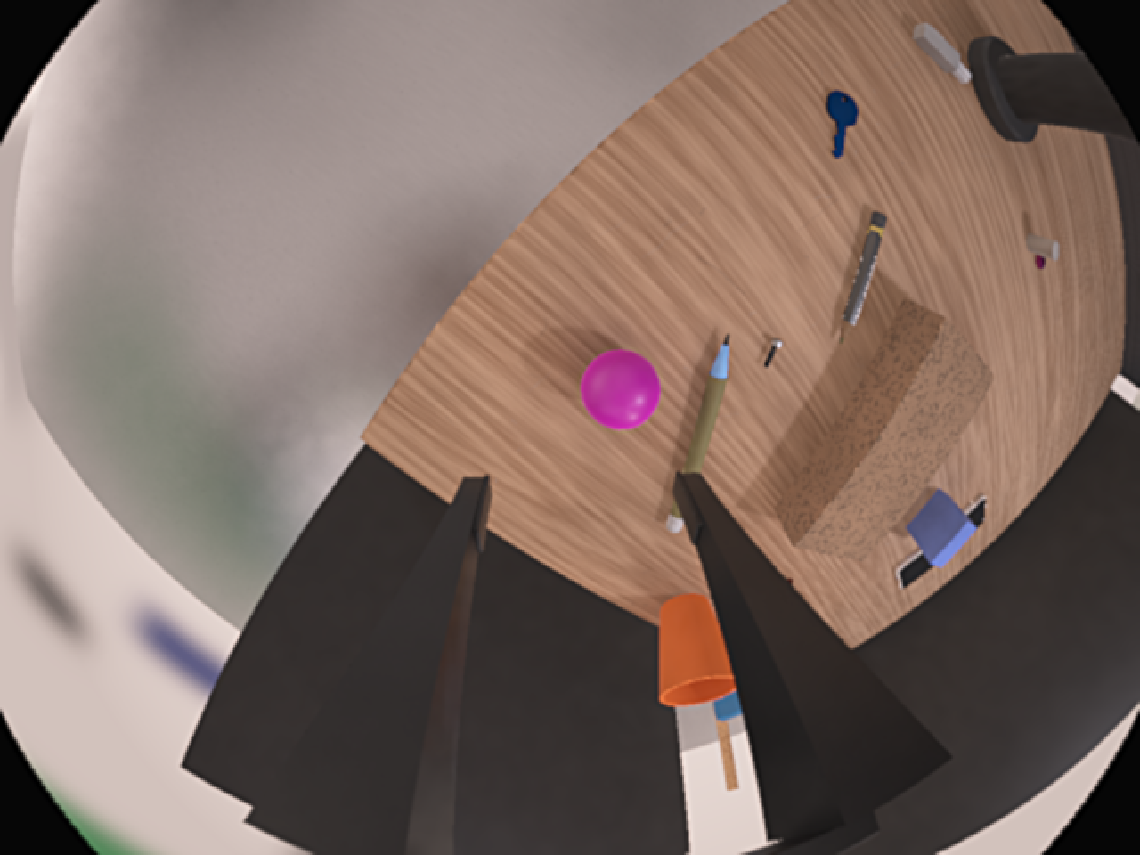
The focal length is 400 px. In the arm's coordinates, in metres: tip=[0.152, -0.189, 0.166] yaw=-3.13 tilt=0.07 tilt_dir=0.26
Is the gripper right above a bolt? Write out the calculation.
Bolt: pixel (772, 351)
Spot straight below the gripper: (582, 358)
Gap right in the image ≈ 0.113 m
Gap up in the image ≈ 0.013 m
Image right, in the arm's axes = (cos(yaw), sin(yaw)) = (cos(-3.13), sin(-3.13)) = (-1.000, -0.012)
Image up, in the arm's axes = (-sin(yaw), cos(yaw)) = (0.012, -1.000)
Move = gap right × image right + gap up × image up = 0.113 × (-1.000, -0.012) + 0.013 × (0.012, -1.000) = (-0.113, -0.014) m
Target = tip + move = (0.152, -0.189) + (-0.113, -0.014) = (0.039, -0.203) m
Distance to move = √((-0.113)² + (-0.014)²) = 0.114 m
Lined up (within 0.02 m)? 0.114 ≥ 0.02, so no
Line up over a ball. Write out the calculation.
Ball: pixel (620, 389)
Spot straight below the gripper: (582, 358)
Gap right in the image ≈ 0.018 m
Gap up in the image ≈ 0.001 m
Image right, in the arm's axes = (cos(yaw), sin(yaw)) = (cos(-3.13), sin(-3.13)) = (-1.000, -0.012)
Image up, in the arm's axes = (-sin(yaw), cos(yaw)) = (0.012, -1.000)
Move = gap right × image right + gap up × image up = 0.018 × (-1.000, -0.012) + 0.001 × (0.012, -1.000) = (-0.018, -0.001) m
Target = tip + move = (0.152, -0.189) + (-0.018, -0.001) = (0.134, -0.190) m
Distance to move = √((-0.018)² + (-0.001)²) = 0.018 m
Lined up already (within 0.02 m)? 0.018 < 0.02, so yes
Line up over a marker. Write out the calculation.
Marker: pixel (704, 424)
Spot straight below the gripper: (582, 358)
Gap right in the image ≈ 0.076 m
Gap up in the image ≈ -0.035 m
Image right, in the arm's axes = (cos(yaw), sin(yaw)) = (cos(-3.13), sin(-3.13)) = (-1.000, -0.012)
Image up, in the arm's axes = (-sin(yaw), cos(yaw)) = (0.012, -1.000)
Move = gap right × image right + gap up × image up = 0.076 × (-1.000, -0.012) + (-0.035) × (0.012, -1.000) = (-0.076, 0.034) m
Target = tip + move = (0.152, -0.189) + (-0.076, 0.034) = (0.076, -0.155) m
Distance to move = √((-0.076)² + 0.034²) = 0.083 m
Lined up already (within 0.02 m)? 0.083 ≥ 0.02, so no
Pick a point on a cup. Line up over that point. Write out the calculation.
Cup: pixel (692, 652)
Spot straight below the gripper: (582, 358)
Gap right in the image ≈ 0.097 m
Gap up in the image ≈ -0.219 m
Image right, in the arm's axes = (cos(yaw), sin(yaw)) = (cos(-3.13), sin(-3.13)) = (-1.000, -0.012)
Image up, in the arm's axes = (-sin(yaw), cos(yaw)) = (0.012, -1.000)
Move = gap right × image right + gap up × image up = 0.097 × (-1.000, -0.012) + (-0.219) × (0.012, -1.000) = (-0.100, 0.218) m
Target = tip + move = (0.152, -0.189) + (-0.100, 0.218) = (0.052, 0.029) m
Distance to move = √((-0.100)² + 0.218²) = 0.240 m
Lined up already (within 0.02 m)? 0.240 ≥ 0.02, so no
